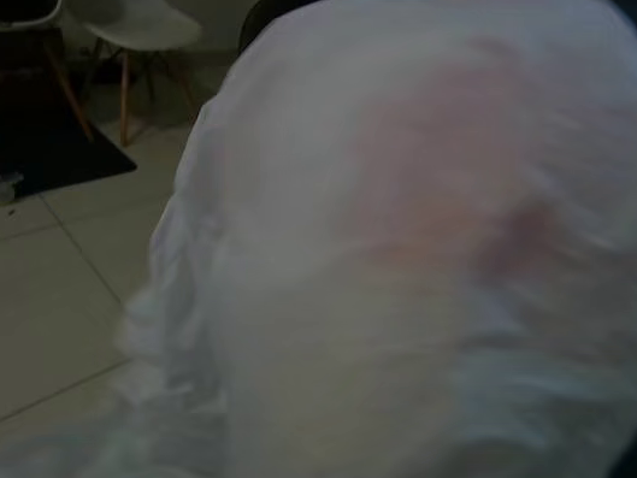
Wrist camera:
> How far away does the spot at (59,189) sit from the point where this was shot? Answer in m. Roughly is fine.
1.45
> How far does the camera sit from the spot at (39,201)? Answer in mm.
1388
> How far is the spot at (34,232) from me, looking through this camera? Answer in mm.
1278
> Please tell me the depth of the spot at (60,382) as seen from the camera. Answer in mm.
961
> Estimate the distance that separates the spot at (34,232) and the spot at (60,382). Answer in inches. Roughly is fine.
20
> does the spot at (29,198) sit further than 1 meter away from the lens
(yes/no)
yes
